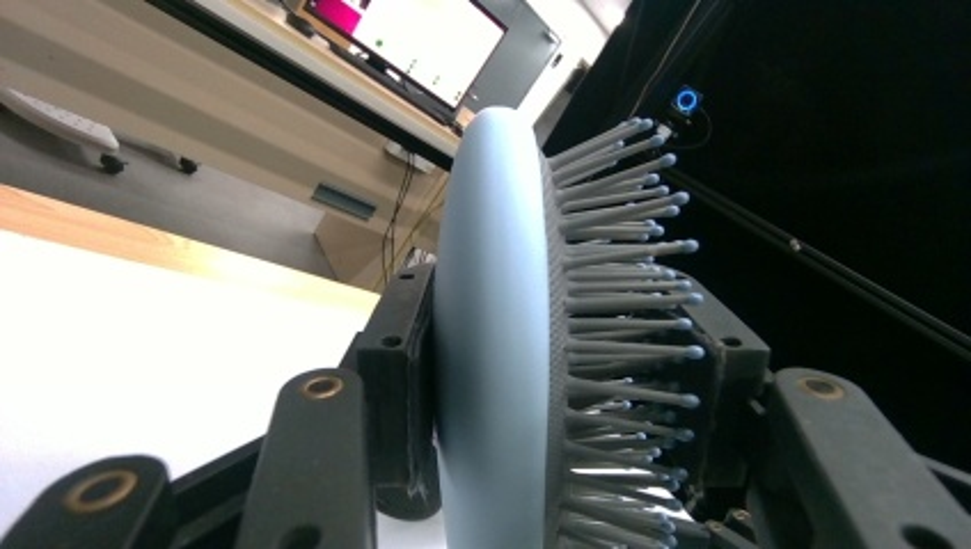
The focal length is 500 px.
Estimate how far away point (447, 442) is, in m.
0.08
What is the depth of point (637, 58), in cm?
140.7
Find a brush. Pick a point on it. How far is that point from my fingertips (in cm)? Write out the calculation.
Where the fingertips would meet: pixel (529, 307), depth: about 11.4 cm
Brush: pixel (562, 300), depth: about 8.4 cm
Forward = object depth - fingertip depth = 8.4 - 11.4 = -3.0 cm
Right of the fingertips: about 0.3 cm
Down from the fingertips: about -0.3 cm
Straight-line distance = sqrt(forward^2 + right^2 + down^2) = sqrt((-3.0)^2 + 0.3^2 + (-0.3)^2) = 3.0 cm
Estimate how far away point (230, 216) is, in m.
1.87
